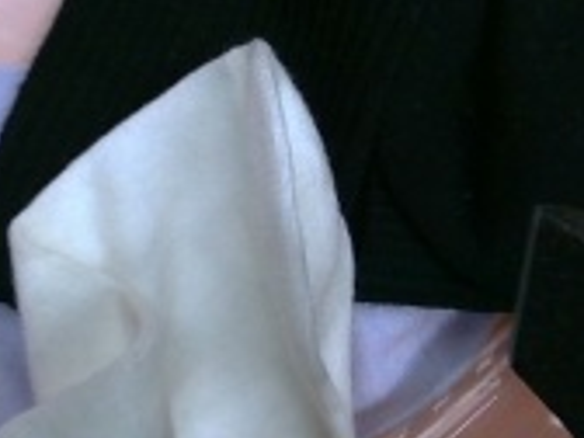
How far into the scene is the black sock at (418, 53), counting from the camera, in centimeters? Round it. 15 cm, roughly.
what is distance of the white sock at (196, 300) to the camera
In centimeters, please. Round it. About 14 cm from the camera.
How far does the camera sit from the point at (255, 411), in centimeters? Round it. It's about 14 cm away.
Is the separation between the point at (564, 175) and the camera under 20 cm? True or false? true
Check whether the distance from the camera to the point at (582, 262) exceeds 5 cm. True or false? true
